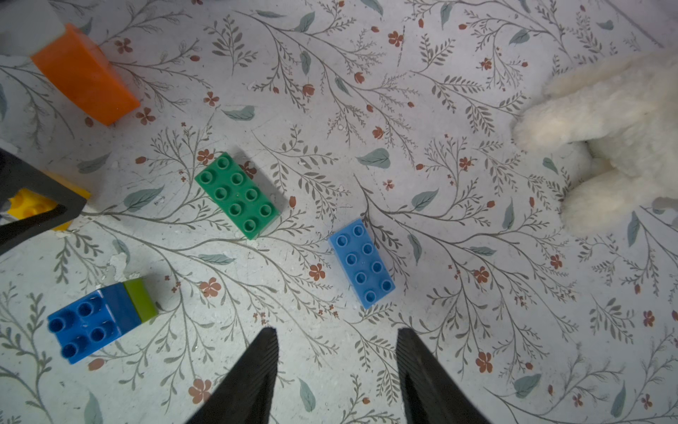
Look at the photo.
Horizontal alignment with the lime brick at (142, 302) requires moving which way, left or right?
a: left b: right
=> a
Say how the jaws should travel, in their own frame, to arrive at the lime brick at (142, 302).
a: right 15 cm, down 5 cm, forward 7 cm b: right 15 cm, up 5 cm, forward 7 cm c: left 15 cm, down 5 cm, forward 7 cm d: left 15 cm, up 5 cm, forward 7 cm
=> c
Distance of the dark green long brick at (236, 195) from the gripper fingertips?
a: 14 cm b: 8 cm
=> a
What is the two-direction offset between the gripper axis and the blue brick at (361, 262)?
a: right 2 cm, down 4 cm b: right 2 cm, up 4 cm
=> a
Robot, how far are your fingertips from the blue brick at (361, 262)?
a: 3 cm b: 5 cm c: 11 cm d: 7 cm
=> c
